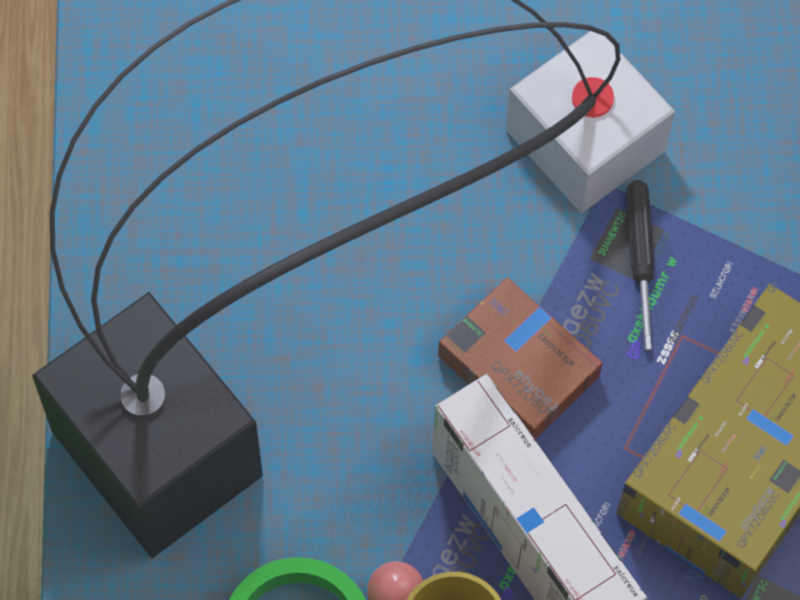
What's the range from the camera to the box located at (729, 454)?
about 1.62 m
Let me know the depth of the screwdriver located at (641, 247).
about 1.73 m
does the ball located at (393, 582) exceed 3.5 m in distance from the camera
no
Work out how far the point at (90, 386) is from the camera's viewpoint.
about 1.59 m
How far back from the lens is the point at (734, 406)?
about 1.63 m
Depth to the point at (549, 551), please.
about 1.57 m
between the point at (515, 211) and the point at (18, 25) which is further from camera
the point at (18, 25)
